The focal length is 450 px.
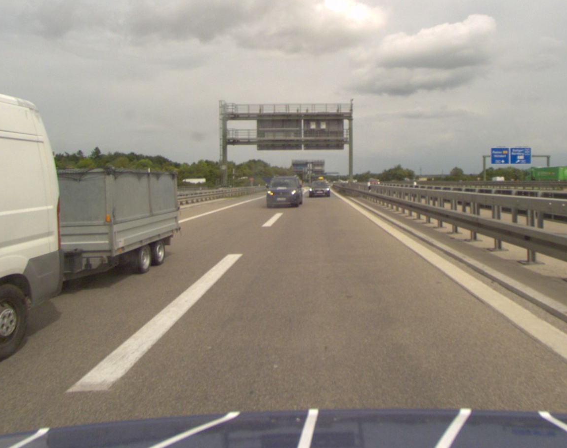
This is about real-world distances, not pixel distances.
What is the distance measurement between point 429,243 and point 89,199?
24.4ft

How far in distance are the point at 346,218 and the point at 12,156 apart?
1549 cm

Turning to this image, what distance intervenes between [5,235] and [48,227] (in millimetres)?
617

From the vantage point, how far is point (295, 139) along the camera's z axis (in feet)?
168

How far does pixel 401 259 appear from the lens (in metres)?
9.05

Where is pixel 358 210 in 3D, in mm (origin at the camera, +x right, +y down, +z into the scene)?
(3995, -702, 22970)

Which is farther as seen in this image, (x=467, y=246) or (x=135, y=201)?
(x=467, y=246)

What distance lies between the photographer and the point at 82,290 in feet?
24.2

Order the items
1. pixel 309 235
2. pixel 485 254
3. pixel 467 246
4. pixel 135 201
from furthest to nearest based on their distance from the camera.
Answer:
pixel 309 235, pixel 467 246, pixel 485 254, pixel 135 201

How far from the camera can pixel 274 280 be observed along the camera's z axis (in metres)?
7.60

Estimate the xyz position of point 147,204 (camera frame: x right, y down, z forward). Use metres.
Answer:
(-2.31, -0.36, 7.95)

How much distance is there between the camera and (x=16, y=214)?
440 centimetres

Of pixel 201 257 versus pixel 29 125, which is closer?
pixel 29 125

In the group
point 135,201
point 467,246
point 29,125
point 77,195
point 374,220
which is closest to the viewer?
point 29,125

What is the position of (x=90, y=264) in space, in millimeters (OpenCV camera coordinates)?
(-2696, 553, 6662)

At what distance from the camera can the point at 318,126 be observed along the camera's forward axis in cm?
5194

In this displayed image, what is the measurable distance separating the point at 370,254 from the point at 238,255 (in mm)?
2915

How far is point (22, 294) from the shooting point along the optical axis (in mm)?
4663

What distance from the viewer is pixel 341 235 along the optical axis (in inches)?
525

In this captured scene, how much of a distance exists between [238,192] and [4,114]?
4630cm

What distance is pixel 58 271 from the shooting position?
501cm

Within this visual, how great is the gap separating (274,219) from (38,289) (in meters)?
14.4

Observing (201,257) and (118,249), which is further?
(201,257)
